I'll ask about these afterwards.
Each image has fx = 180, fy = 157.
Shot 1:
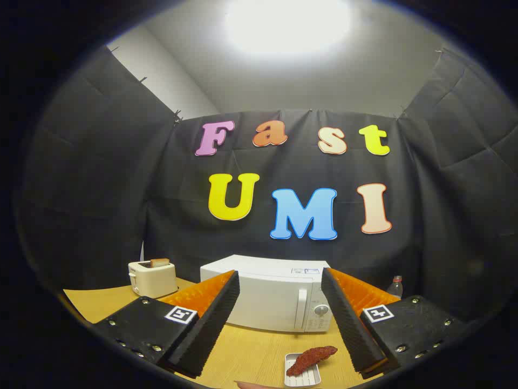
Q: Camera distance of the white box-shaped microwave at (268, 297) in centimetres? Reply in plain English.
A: The estimated depth of the white box-shaped microwave at (268, 297) from the camera is 39.6 cm.
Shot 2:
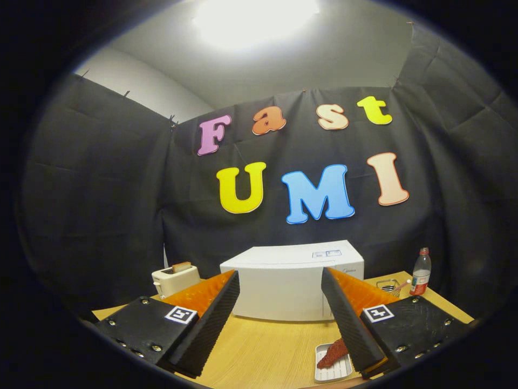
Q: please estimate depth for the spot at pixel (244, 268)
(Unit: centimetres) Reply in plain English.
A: The distance from the camera to the spot at pixel (244, 268) is 44.4 cm.
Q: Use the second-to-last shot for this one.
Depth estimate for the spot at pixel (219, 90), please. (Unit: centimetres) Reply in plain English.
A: The depth at the spot at pixel (219, 90) is 205.9 cm.
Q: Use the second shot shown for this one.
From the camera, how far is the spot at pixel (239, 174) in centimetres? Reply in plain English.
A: The spot at pixel (239, 174) lies at roughly 103.3 cm from the camera.
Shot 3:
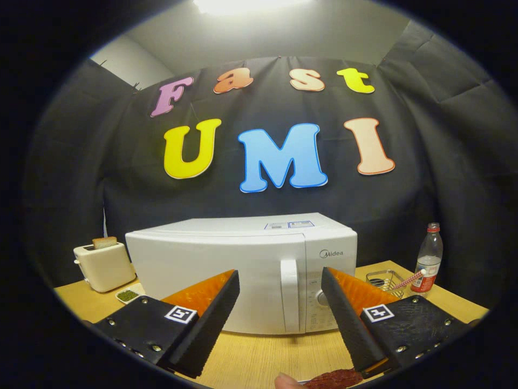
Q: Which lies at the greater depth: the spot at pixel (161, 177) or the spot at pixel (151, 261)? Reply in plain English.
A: From the camera's viewpoint, the farther of the spot at pixel (161, 177) and the spot at pixel (151, 261) is the spot at pixel (161, 177).
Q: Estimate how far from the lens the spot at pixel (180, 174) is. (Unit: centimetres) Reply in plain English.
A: The distance between the camera and the spot at pixel (180, 174) comes out to 75.0 cm.
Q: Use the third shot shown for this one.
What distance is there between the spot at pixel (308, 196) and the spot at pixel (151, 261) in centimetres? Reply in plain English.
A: The spot at pixel (308, 196) and the spot at pixel (151, 261) sit about 55.9 cm from each other.
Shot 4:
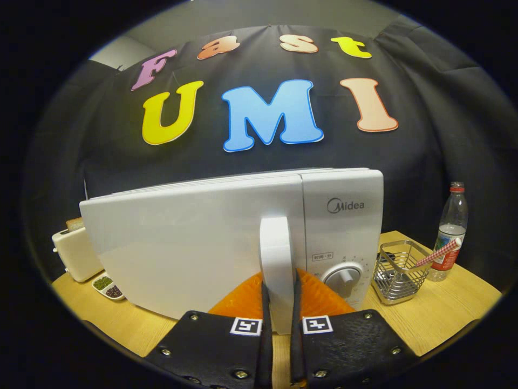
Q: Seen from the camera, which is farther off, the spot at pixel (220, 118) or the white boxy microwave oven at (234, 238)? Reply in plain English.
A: Comparing the white boxy microwave oven at (234, 238) and the spot at pixel (220, 118), the more distant object is the spot at pixel (220, 118).
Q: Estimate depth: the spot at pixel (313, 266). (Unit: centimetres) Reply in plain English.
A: The spot at pixel (313, 266) appears at a camera distance of 13.4 cm.
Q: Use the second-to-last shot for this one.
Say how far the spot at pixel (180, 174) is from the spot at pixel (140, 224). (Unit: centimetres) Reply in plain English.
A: The actual distance between the spot at pixel (180, 174) and the spot at pixel (140, 224) is close to 36.4 cm.
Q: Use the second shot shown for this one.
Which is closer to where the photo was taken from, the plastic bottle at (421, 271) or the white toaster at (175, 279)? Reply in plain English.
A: Of the plastic bottle at (421, 271) and the white toaster at (175, 279), the lower depth value goes to the plastic bottle.
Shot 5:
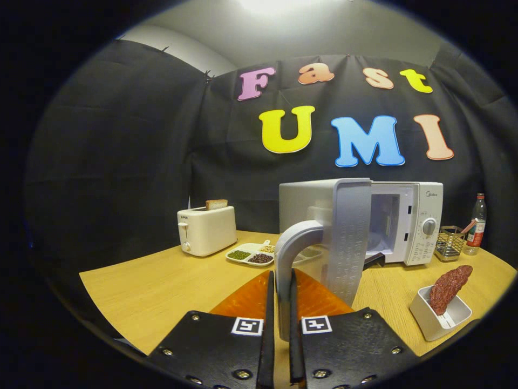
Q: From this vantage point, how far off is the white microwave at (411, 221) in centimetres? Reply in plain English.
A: In camera coordinates, the white microwave at (411, 221) has a depth of 30.3 cm.
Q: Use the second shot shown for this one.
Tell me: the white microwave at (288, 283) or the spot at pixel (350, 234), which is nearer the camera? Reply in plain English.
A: Comparing the white microwave at (288, 283) with the spot at pixel (350, 234), the nearer to the camera is the white microwave at (288, 283).
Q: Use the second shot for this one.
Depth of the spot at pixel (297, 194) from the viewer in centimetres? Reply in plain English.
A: The depth of the spot at pixel (297, 194) is 88.7 cm.
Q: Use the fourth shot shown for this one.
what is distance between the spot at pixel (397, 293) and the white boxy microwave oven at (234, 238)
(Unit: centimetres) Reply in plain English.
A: The Euclidean distance from the spot at pixel (397, 293) to the white boxy microwave oven at (234, 238) measures 27.8 cm.
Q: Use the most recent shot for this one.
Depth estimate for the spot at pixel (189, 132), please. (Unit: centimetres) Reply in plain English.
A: The estimated depth of the spot at pixel (189, 132) from the camera is 105.2 cm.
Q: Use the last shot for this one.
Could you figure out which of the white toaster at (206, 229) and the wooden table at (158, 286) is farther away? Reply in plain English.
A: Of the white toaster at (206, 229) and the wooden table at (158, 286), the one sitting further away is the white toaster.
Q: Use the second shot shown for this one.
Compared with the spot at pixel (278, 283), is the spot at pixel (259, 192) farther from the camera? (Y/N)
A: Y
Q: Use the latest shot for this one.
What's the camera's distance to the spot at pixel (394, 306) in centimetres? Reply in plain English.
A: In camera coordinates, the spot at pixel (394, 306) has a depth of 18.2 cm.
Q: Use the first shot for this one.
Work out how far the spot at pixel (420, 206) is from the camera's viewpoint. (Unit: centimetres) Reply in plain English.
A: From where the picture was taken, the spot at pixel (420, 206) is about 63.3 cm away.
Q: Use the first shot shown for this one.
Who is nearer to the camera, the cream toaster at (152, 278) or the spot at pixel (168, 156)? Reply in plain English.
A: Looking at the cream toaster at (152, 278) and the spot at pixel (168, 156), what sits nearer the lens is the cream toaster at (152, 278).
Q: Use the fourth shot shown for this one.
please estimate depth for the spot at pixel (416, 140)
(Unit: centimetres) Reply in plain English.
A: Along the camera's viewing axis, the spot at pixel (416, 140) is 41.5 cm out.
